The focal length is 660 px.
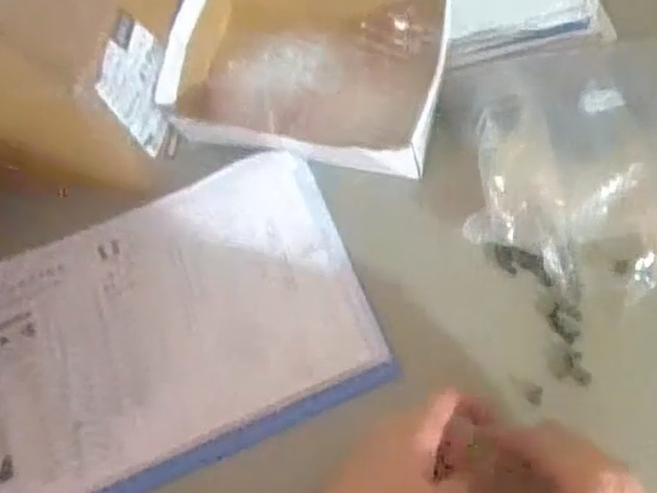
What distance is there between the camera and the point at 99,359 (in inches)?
21.85

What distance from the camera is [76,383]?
546 mm

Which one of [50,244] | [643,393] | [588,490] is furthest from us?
[50,244]

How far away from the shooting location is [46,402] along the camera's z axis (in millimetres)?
539

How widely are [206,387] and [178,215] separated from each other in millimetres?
156

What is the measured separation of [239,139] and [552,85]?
270mm

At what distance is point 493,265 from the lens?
0.529 metres

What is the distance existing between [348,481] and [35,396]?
25.4 cm

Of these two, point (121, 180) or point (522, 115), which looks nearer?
point (522, 115)

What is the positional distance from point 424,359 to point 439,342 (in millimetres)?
19

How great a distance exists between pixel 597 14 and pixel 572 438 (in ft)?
1.398

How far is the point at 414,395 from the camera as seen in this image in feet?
1.605

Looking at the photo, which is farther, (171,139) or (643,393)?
(171,139)

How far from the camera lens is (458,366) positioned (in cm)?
49.7

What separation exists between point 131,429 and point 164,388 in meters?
0.036

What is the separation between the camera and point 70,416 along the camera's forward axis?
53.3 cm

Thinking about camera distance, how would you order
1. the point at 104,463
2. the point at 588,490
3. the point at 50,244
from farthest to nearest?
the point at 50,244 > the point at 104,463 > the point at 588,490

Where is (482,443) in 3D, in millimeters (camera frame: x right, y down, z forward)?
(103, 131, 425)

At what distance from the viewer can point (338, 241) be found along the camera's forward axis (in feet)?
1.843

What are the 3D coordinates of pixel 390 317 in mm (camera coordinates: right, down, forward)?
(51, 57, 527)

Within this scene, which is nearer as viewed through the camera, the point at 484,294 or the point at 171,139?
the point at 484,294

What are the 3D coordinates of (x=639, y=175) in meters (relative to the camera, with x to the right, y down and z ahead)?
(0.243, -0.056, 0.485)

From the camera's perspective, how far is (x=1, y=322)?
568 mm
